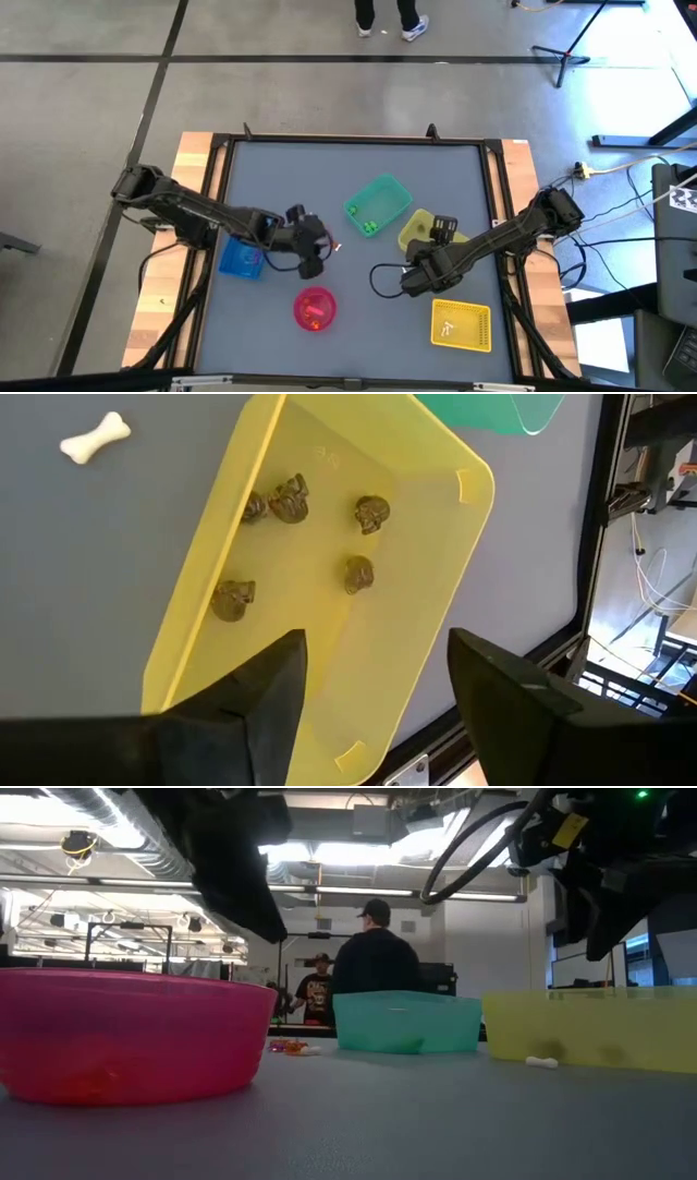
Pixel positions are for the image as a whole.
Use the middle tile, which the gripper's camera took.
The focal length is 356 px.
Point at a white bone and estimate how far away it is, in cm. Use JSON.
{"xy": [95, 439], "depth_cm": 13.8}
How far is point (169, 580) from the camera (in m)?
0.17
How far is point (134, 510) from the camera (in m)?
0.15
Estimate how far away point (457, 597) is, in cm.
30.5
